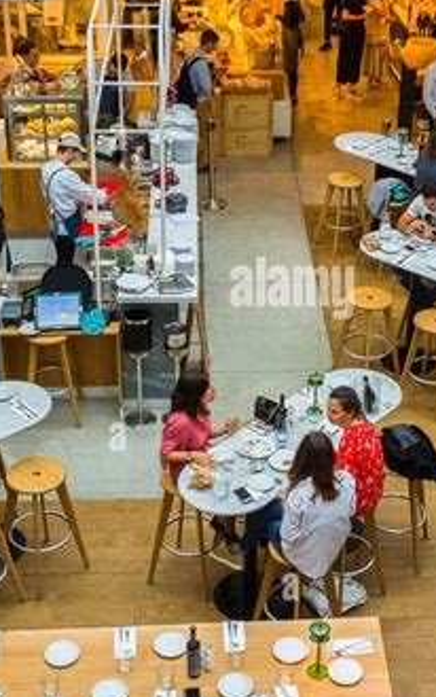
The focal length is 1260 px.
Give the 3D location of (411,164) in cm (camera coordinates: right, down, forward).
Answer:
(167, -159, 1074)

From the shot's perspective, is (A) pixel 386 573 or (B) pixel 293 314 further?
(B) pixel 293 314

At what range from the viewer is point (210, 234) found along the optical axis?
12082 mm

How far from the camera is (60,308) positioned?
8868mm

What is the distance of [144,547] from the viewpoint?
25.6 ft

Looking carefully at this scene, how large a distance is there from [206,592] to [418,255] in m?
3.21

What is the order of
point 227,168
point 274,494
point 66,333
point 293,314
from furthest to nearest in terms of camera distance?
point 227,168 → point 293,314 → point 66,333 → point 274,494

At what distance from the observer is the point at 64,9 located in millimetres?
15649

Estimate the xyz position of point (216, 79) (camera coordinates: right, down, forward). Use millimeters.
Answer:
(-8, -2957, 13822)

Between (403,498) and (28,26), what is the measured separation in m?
9.12

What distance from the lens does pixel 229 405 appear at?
916 cm

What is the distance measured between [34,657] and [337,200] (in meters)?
7.53

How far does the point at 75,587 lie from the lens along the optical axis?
24.5 feet

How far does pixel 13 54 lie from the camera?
14734 millimetres

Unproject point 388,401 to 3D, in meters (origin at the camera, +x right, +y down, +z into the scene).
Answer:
(1.03, 0.32, 7.51)

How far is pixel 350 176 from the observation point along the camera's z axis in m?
11.5

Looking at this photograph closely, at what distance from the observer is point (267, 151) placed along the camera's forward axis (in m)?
13.9

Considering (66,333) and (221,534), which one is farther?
(66,333)

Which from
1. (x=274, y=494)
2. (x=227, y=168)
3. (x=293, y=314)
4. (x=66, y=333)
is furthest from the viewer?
(x=227, y=168)

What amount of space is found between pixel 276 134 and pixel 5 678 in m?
9.59

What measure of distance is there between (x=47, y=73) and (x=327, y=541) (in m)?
8.27

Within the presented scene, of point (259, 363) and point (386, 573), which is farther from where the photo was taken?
point (259, 363)

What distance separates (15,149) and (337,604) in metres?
6.18
